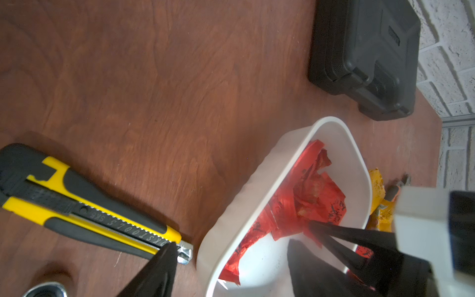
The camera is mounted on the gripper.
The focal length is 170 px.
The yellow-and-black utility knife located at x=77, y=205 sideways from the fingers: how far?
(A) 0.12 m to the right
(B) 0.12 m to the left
(B) 0.12 m to the left
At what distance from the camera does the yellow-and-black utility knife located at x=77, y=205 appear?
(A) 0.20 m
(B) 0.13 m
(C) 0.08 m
(B) 0.13 m
